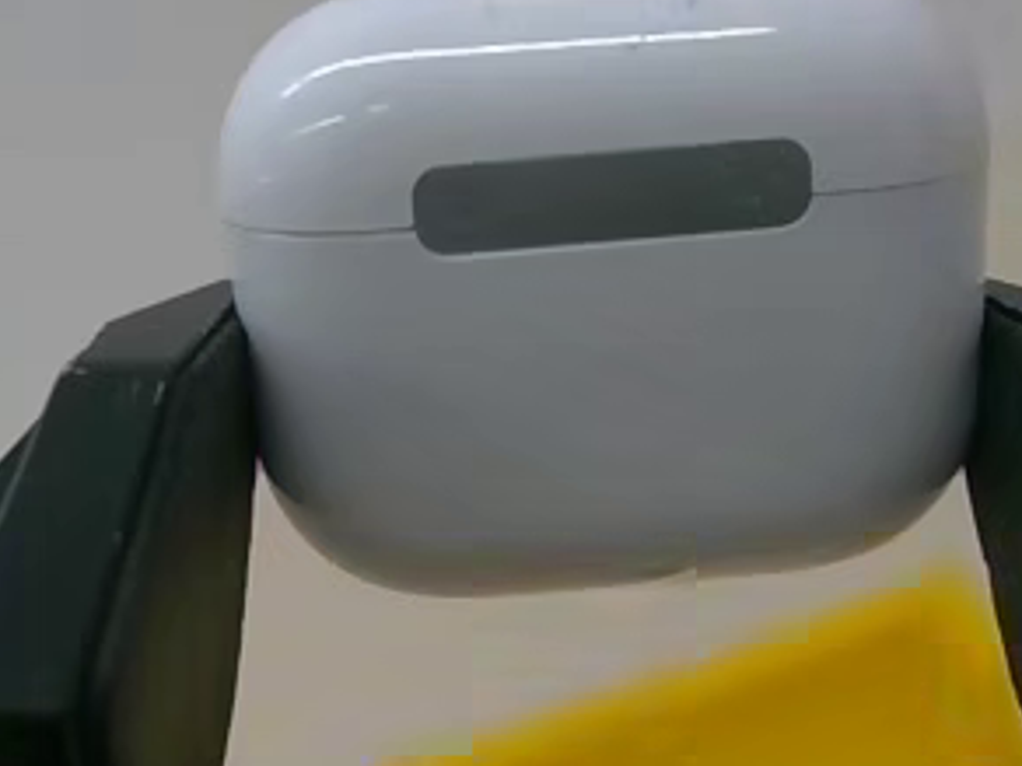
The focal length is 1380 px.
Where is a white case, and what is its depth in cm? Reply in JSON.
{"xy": [607, 250], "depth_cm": 8.6}
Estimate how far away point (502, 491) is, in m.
0.091
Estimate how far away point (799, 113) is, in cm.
8.4
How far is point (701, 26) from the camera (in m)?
0.085
